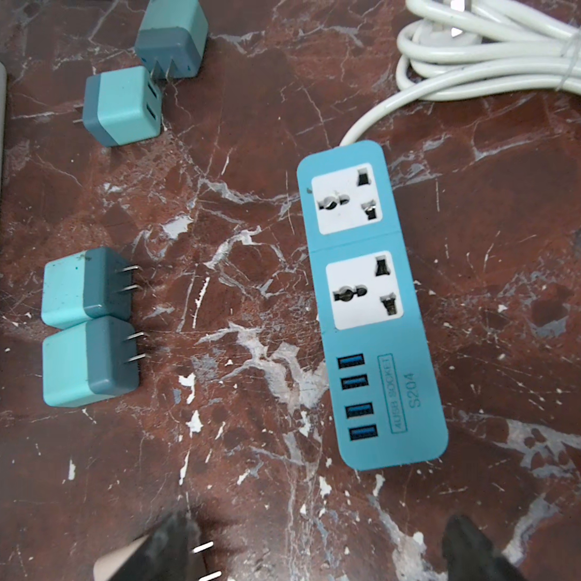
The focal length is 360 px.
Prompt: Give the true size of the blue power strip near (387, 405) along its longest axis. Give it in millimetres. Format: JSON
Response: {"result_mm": 158}

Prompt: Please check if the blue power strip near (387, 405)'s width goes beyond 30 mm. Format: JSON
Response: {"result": true}

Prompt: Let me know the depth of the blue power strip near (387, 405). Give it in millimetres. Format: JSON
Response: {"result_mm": 167}

